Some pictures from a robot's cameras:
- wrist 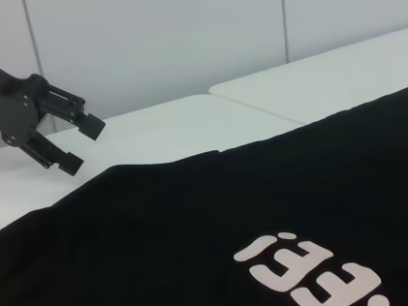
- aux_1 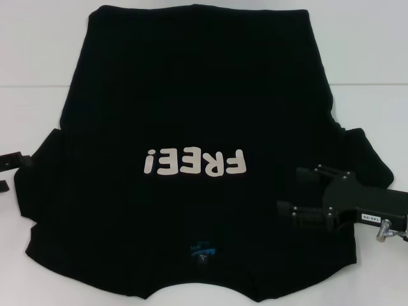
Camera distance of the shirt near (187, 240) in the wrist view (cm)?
45.4 centimetres
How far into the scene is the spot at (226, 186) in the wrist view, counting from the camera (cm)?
53.4 centimetres
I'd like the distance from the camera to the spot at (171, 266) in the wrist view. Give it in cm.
42.5 centimetres
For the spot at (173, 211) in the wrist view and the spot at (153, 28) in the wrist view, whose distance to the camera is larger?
the spot at (153, 28) in the wrist view
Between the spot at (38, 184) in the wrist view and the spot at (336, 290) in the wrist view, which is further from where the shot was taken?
the spot at (38, 184) in the wrist view
